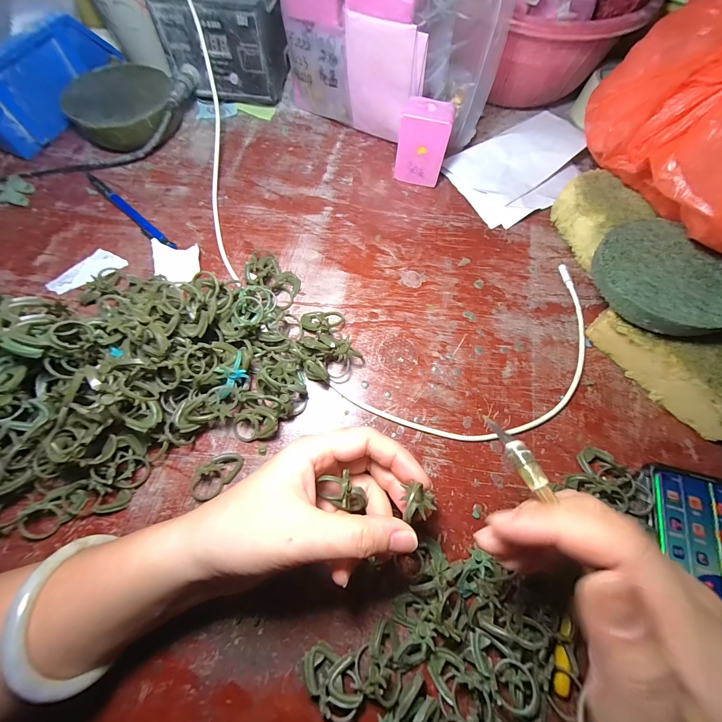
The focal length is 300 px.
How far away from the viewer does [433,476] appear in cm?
23.8

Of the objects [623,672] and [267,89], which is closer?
[623,672]

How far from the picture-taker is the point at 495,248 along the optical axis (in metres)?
0.322

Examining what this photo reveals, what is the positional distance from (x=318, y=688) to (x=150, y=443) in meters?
0.194

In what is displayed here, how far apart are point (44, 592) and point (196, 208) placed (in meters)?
0.329

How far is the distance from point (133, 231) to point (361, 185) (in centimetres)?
24.3

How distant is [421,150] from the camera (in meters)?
0.314

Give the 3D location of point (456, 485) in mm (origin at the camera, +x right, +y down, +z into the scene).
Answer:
(74, 96, 237)

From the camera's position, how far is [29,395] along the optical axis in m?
0.214

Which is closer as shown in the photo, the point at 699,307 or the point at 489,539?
the point at 489,539

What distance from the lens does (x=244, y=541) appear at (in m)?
0.147

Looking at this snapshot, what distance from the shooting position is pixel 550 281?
30.9cm

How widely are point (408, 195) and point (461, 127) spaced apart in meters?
0.099

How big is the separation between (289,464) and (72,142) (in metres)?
0.455

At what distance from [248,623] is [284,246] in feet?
1.015

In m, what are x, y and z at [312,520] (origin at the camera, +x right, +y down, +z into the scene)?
(-0.025, 0.082, 0.156)

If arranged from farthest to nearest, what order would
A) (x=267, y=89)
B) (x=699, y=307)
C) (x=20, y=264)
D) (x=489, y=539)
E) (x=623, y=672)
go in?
(x=267, y=89)
(x=20, y=264)
(x=699, y=307)
(x=489, y=539)
(x=623, y=672)

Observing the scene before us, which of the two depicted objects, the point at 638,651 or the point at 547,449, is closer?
the point at 638,651

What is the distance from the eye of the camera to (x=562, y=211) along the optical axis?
326 mm

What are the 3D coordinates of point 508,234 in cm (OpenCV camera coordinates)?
(16.0, -13.7, 32.9)

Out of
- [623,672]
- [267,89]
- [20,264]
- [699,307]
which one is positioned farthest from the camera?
[267,89]

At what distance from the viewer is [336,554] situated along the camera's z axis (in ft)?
0.492

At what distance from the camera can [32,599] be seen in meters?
0.149
